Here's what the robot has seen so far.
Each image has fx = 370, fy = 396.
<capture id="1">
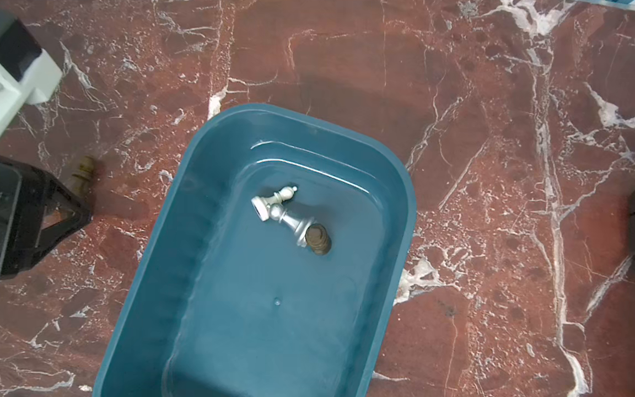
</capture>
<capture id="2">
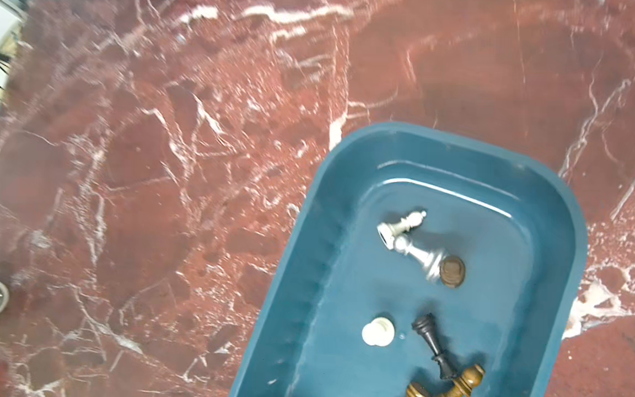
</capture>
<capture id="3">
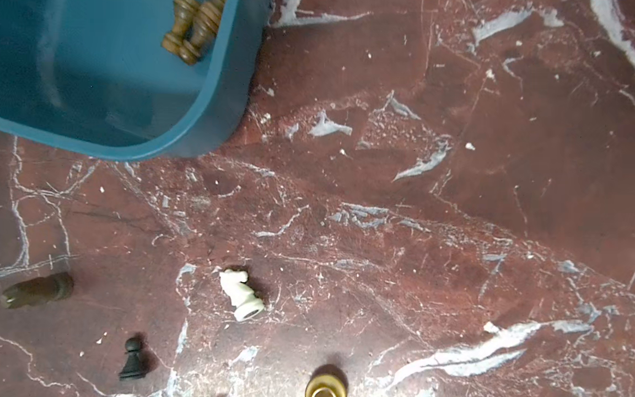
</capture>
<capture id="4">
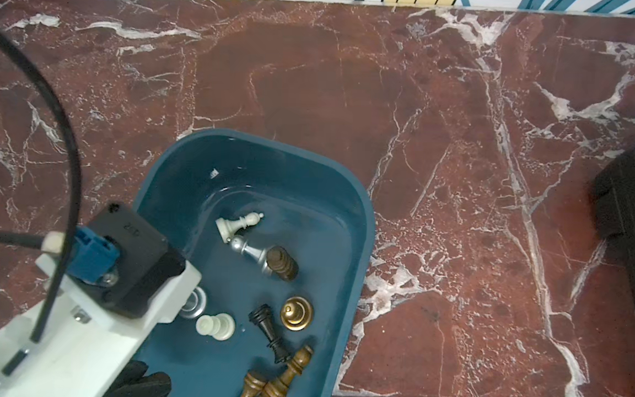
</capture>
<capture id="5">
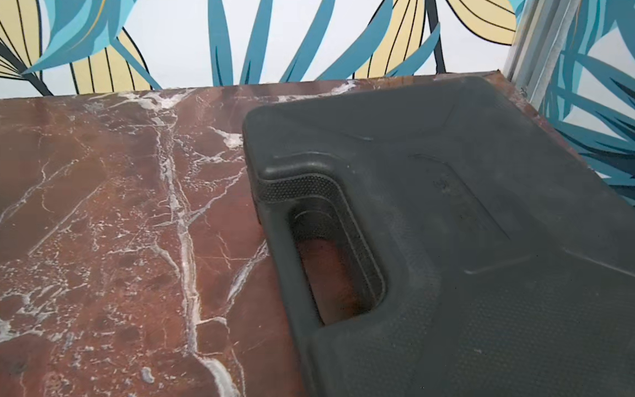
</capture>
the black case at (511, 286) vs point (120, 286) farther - Point (120, 286).
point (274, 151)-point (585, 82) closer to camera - Point (274, 151).
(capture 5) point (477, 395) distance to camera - 0.117 m.
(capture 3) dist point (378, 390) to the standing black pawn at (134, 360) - 0.156 m.
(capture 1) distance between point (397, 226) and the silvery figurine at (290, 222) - 0.092 m.
